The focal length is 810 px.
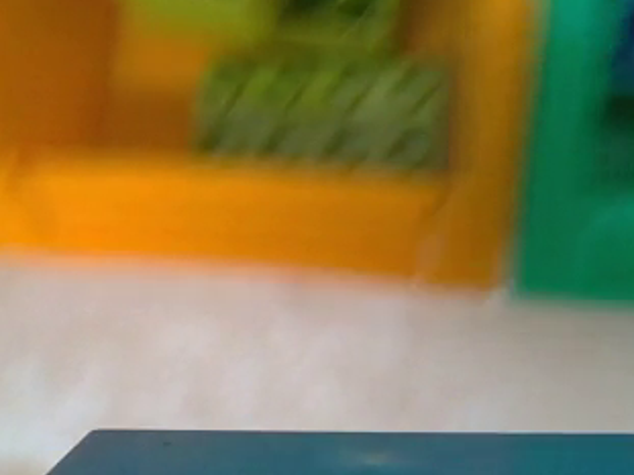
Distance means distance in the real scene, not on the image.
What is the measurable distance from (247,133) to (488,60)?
84mm

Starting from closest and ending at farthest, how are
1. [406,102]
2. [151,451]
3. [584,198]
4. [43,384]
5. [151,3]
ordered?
[151,451] → [584,198] → [151,3] → [406,102] → [43,384]

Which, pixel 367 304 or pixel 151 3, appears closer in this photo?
pixel 151 3

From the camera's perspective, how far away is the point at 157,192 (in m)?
0.177

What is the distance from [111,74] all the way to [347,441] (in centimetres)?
16.1

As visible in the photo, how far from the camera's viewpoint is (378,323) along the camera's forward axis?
0.208 metres

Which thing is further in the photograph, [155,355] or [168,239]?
[155,355]

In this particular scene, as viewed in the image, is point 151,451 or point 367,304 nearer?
point 151,451

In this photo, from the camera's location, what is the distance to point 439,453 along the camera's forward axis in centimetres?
8.0

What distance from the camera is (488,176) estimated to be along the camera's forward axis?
152 millimetres

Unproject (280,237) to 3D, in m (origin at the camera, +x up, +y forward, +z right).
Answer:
(0.000, 0.177, -0.008)

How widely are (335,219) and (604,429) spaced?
0.087 meters

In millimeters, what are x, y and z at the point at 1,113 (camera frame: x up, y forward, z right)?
(26, 174, -67)

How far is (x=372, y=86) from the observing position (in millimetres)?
201

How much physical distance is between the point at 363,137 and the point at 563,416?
0.085m

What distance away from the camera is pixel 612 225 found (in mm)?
155

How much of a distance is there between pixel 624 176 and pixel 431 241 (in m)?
0.062

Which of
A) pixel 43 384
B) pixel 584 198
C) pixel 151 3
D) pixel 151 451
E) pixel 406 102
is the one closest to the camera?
pixel 151 451

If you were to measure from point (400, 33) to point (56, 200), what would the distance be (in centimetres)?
9.5

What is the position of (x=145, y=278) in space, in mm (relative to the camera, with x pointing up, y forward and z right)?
(-11, 222, -46)

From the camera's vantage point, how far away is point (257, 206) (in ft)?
0.571

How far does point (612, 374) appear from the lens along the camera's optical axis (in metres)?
0.195

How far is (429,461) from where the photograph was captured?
79 mm
